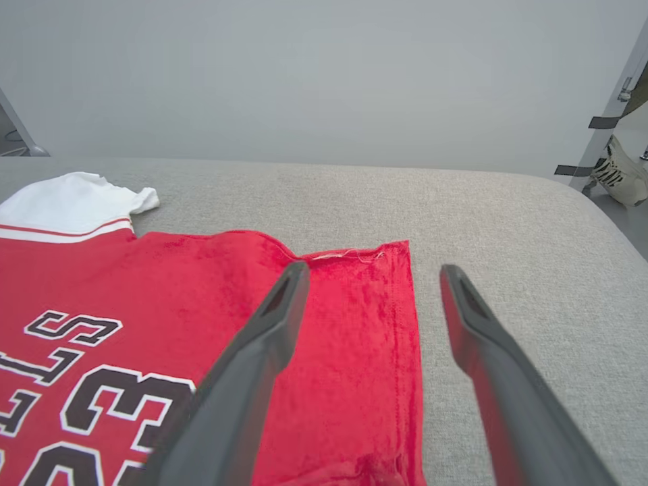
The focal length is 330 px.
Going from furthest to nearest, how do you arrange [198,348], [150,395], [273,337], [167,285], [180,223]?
[180,223] → [167,285] → [198,348] → [150,395] → [273,337]

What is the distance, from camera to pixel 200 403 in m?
0.064

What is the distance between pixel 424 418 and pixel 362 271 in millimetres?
123

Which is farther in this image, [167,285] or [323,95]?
[323,95]

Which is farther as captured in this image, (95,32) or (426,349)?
(95,32)

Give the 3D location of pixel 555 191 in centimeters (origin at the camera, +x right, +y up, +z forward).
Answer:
(30.5, 6.8, 40.2)

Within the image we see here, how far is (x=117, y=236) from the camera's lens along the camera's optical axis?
321mm

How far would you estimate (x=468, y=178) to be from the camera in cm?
42.7

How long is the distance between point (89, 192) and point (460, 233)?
39.0 centimetres

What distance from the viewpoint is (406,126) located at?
1.916ft

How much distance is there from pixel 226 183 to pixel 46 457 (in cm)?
29.2

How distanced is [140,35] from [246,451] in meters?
0.723

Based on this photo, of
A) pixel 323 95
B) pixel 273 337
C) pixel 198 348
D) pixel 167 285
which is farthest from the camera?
pixel 323 95

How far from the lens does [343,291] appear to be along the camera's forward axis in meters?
0.268

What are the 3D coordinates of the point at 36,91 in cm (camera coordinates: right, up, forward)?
(-59.0, 31.2, 72.0)

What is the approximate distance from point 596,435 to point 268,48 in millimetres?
631

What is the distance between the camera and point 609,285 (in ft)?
0.893

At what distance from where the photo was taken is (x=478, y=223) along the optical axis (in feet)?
1.111

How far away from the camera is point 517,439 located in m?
0.057

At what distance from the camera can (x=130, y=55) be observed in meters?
0.619

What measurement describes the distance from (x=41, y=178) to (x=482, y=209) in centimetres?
54.2

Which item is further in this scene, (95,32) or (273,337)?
(95,32)

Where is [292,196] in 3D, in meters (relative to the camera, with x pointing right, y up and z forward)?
(-0.035, 0.053, 0.386)
